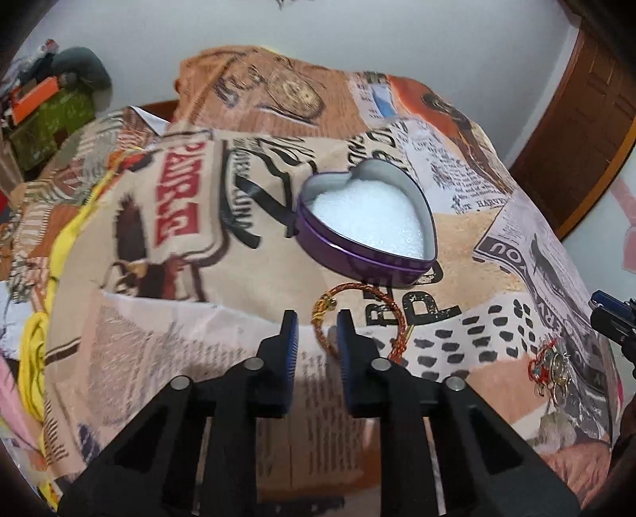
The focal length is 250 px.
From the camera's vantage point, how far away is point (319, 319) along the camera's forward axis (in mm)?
141

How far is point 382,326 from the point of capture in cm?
14.6

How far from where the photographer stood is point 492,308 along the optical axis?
13.0 centimetres

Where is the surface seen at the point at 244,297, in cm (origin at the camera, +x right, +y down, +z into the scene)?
(-4.2, 2.3, 13.4)

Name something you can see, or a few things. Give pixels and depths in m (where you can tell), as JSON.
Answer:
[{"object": "purple heart-shaped tin", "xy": [366, 223], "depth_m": 0.163}, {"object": "gold-and-red bracelet", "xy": [358, 314]}]

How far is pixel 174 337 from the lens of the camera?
0.353 ft

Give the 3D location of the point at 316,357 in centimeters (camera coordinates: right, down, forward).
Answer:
(-0.1, 5.5, 12.4)

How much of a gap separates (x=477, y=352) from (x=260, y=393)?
12.2 cm

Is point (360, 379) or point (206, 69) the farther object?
point (206, 69)

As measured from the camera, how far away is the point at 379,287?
0.541ft

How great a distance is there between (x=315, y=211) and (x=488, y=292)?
0.136m

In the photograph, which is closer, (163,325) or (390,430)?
(390,430)

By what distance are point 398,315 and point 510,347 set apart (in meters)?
0.080

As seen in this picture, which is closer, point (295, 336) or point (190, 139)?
point (295, 336)

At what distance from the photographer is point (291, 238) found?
0.568 ft

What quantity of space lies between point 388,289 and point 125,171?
0.818ft

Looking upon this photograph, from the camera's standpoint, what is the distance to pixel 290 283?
0.151 meters

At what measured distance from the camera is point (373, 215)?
168 millimetres
